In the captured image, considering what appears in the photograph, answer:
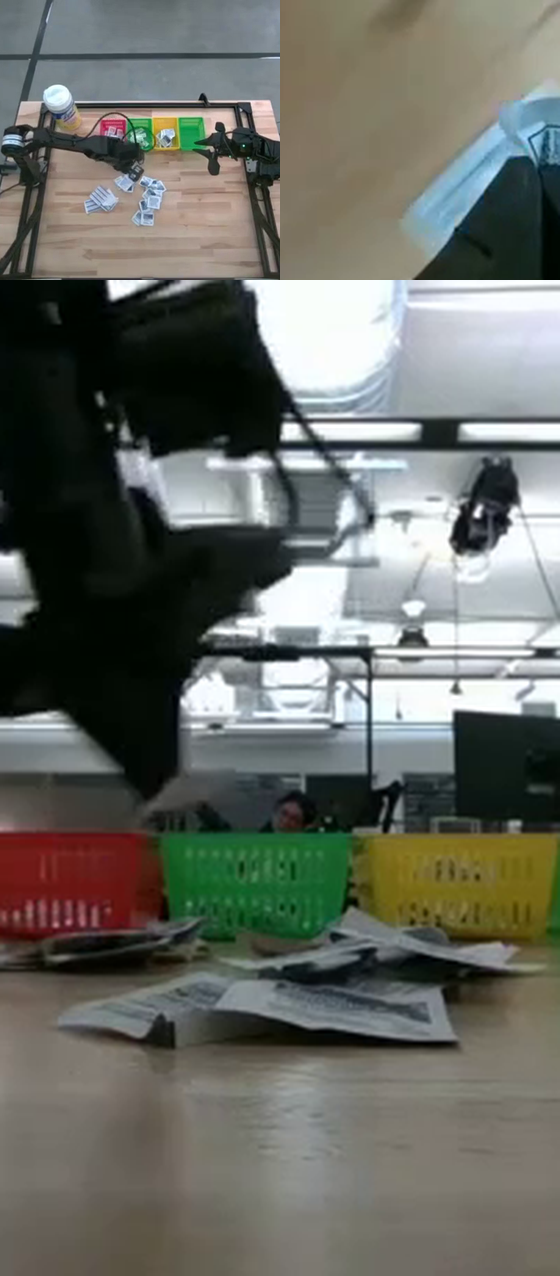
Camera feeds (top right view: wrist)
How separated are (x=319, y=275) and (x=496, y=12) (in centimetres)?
8.7

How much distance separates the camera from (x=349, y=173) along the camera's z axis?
168mm

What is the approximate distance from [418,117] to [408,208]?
25 millimetres

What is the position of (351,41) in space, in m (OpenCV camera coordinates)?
(-0.018, -0.027, 0.163)

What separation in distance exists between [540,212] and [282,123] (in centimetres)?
9.8

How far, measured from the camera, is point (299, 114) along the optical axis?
6.49 inches

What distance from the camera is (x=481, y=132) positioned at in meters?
0.168

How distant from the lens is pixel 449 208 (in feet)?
0.552

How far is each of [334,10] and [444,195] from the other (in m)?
0.058

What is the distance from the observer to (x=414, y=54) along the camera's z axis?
0.164 m

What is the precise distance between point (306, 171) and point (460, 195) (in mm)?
42

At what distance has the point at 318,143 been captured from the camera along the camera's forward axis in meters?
0.166

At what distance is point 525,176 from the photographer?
9.7cm

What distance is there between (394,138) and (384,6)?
0.118ft

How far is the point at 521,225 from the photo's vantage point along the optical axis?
7.9cm

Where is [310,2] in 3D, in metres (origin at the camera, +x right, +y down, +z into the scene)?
(-0.029, -0.037, 0.161)

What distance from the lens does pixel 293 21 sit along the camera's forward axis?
162 mm

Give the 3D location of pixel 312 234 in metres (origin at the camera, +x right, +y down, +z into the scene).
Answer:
(-0.028, 0.025, 0.169)
